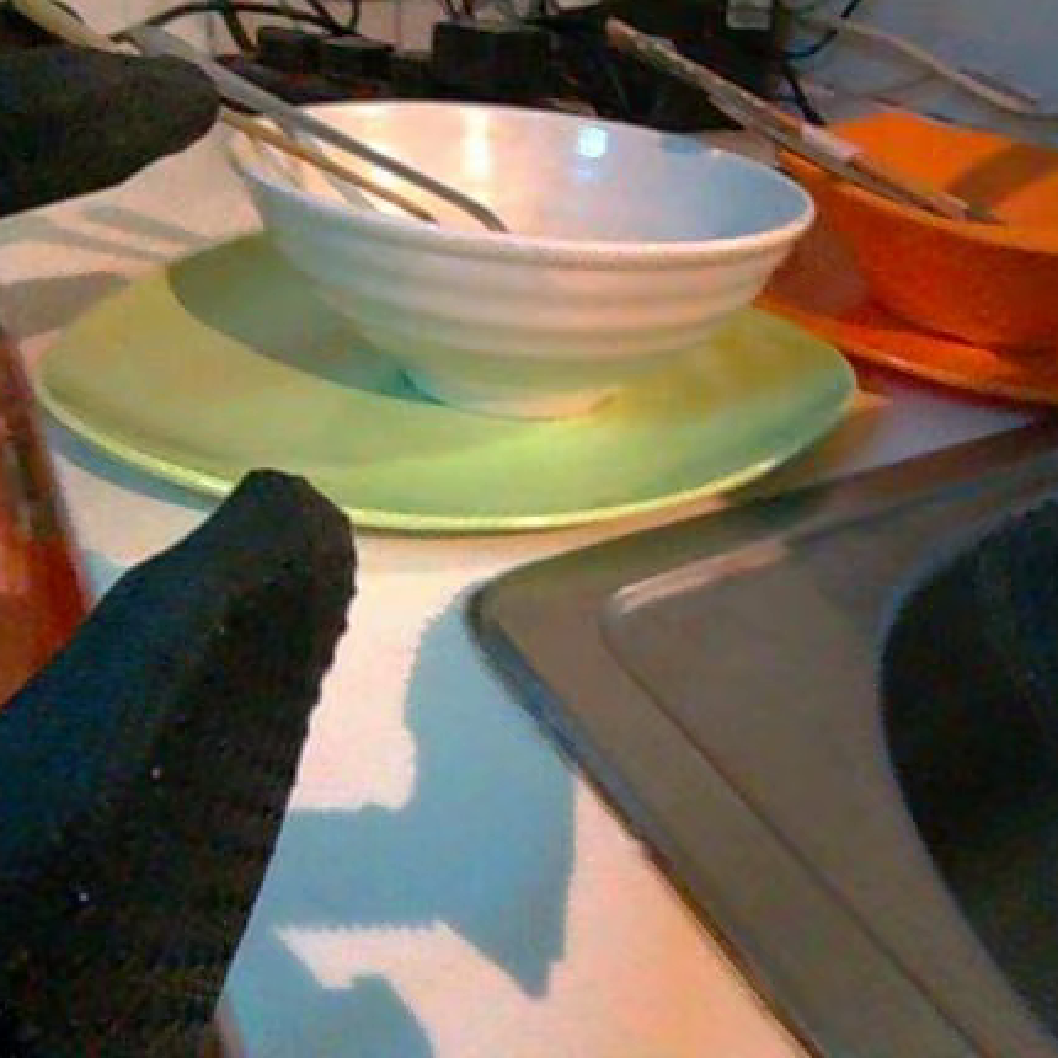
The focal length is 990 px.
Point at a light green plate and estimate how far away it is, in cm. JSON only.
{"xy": [210, 375], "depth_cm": 27.7}
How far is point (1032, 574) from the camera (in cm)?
9.4
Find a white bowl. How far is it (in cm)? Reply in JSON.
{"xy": [653, 271], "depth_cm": 22.4}
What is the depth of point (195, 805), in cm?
6.8
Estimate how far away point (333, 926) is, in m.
0.15
